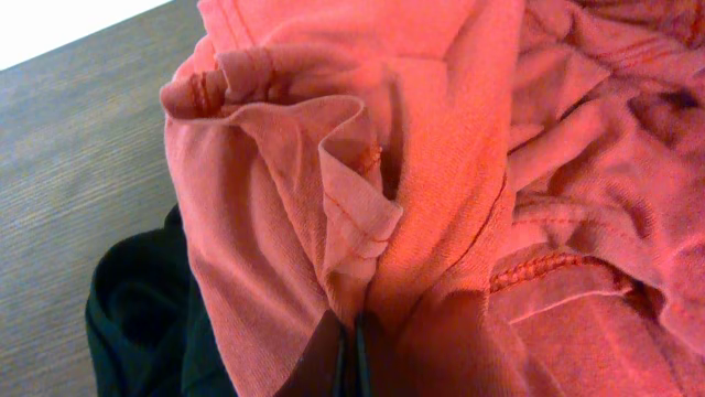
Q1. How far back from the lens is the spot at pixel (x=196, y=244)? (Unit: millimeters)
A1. 117 millimeters

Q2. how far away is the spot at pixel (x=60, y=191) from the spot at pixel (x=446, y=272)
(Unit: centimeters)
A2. 20.6 centimeters

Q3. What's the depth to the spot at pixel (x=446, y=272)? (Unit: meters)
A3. 0.098 meters

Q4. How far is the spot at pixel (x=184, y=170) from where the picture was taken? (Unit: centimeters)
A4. 12.2 centimeters

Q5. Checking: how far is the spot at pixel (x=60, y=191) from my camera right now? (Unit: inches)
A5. 7.5 inches

